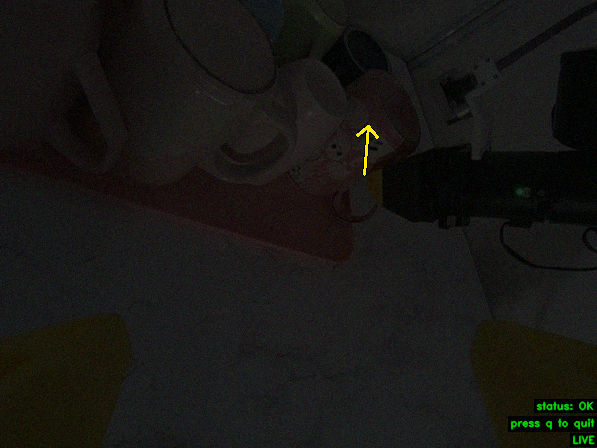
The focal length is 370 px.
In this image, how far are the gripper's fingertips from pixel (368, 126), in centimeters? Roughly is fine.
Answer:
26 centimetres
